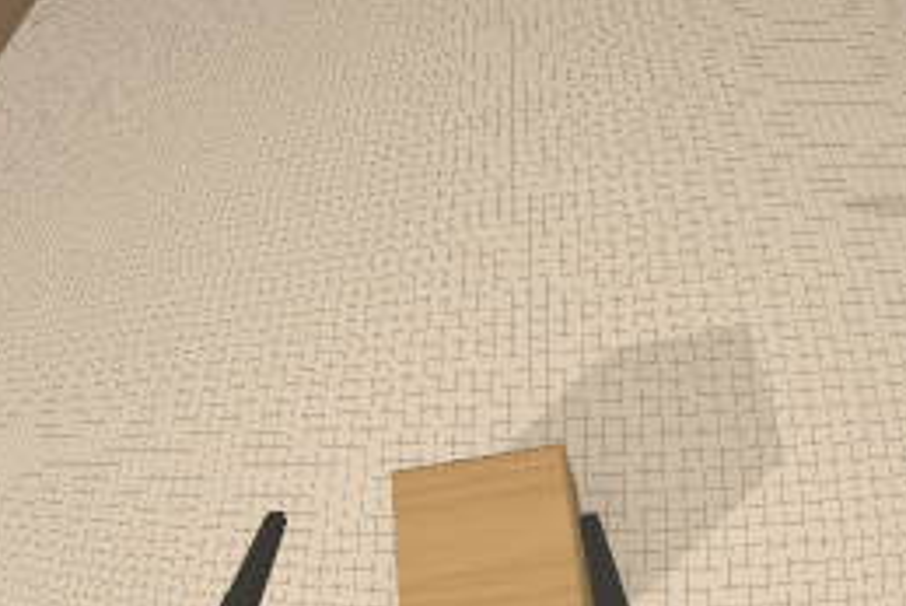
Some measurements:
Question: Determine the left-right offset of the block near <491, 551> from the fingertips.
Answer: right 1.6 cm

Question: would 10 cm of forward travel leave the gripper short of the block near <491, 551>
Answer: no

Question: Tell me how far the end effector's fingertips are from the surface at <606, 485>.
Answer: about 15.2 cm

Question: I need to center on the surface at <806, 411>. Shift left or right?
Answer: right

Question: Teleop check — nudging the hand 20 cm forward, would it still be short of the surface at <806, 411>?
Answer: no

Question: In this camera frame, is the block near <491, 551> above or below where the gripper is pointing, i.e. should it move up or down?
Answer: down

